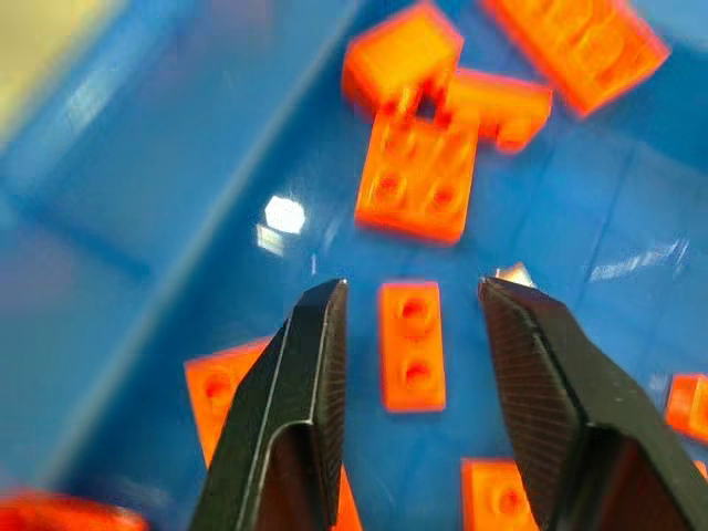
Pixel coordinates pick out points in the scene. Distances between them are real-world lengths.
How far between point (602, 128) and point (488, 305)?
10.2 centimetres

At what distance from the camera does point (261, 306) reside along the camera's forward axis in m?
0.122

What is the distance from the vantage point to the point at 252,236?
0.127 metres

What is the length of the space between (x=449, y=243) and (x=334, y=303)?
6.4 centimetres

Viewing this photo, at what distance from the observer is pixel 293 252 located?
0.129 metres

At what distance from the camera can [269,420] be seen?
0.199 ft

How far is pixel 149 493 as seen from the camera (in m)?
0.098

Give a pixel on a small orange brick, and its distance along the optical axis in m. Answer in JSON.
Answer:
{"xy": [412, 346], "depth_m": 0.116}

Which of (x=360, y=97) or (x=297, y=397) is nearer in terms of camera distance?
(x=297, y=397)

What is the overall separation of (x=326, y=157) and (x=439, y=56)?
4.6cm

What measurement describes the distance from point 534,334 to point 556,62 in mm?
116

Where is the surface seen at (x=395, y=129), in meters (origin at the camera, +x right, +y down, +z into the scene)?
(0.014, -0.040, 0.130)

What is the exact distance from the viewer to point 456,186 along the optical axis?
0.417 ft

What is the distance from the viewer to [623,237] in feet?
0.474

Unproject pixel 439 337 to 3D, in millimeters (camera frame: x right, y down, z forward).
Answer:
(25, 20, 118)

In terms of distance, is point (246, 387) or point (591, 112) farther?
point (591, 112)

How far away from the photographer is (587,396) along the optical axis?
60 millimetres
